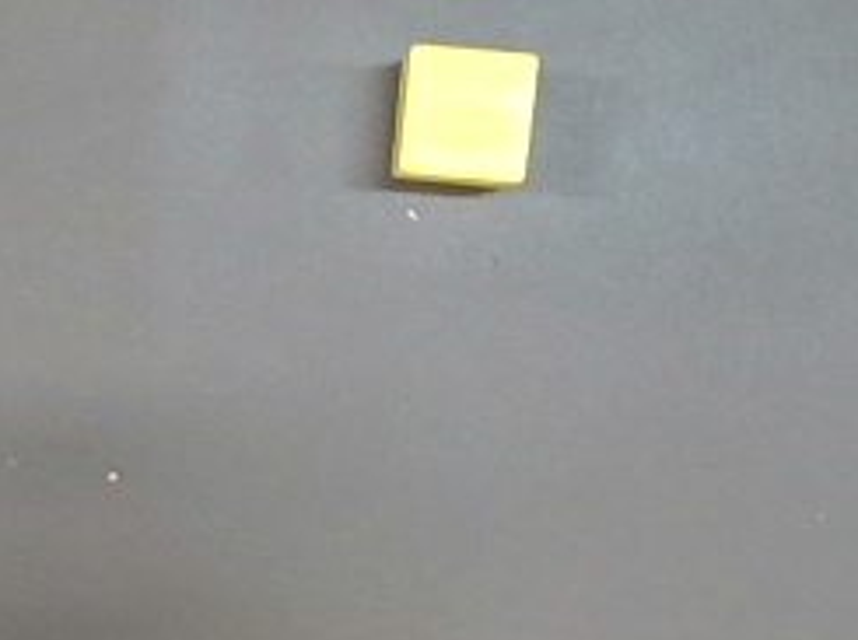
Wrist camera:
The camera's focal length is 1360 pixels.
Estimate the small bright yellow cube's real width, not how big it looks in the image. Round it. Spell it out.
five centimetres
